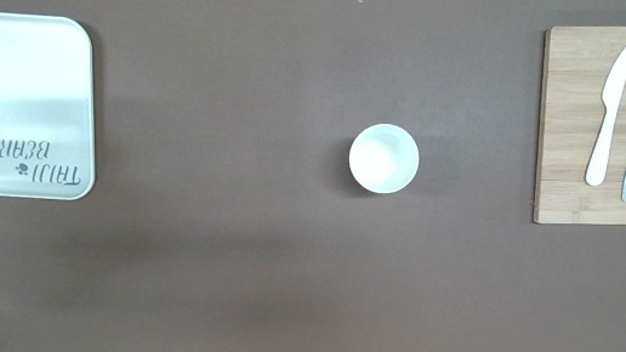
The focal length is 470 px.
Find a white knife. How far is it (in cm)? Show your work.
Position in the image: (615, 81)
Edges: (590, 185), (625, 46)
Apparent size = √((625 - 590)² + (185 - 46)²) = 143 px
Physical size ≈ 16.9 cm
Depth = focal length · physical size / apparent size = 470 · 16.9 / 143 = 55.5 cm
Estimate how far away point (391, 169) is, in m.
0.541
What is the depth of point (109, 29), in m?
0.574
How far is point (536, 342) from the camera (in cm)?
63.5
